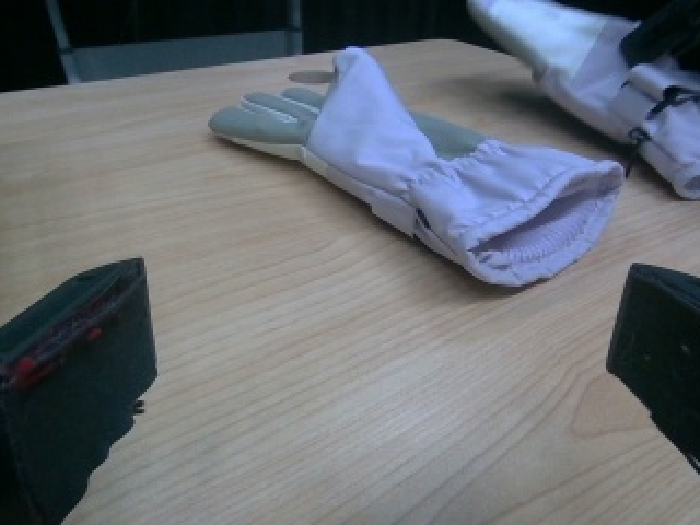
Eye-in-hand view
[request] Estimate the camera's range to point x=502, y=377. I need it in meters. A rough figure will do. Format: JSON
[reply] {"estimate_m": 0.17}
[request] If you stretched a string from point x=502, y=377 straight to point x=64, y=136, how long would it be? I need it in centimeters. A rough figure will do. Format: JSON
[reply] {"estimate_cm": 33}
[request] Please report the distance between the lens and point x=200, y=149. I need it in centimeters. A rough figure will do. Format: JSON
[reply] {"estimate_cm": 32}
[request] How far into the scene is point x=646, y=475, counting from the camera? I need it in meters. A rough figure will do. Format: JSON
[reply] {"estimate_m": 0.14}
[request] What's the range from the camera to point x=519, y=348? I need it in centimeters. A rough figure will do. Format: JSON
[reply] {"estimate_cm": 18}
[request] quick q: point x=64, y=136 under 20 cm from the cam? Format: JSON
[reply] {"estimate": false}
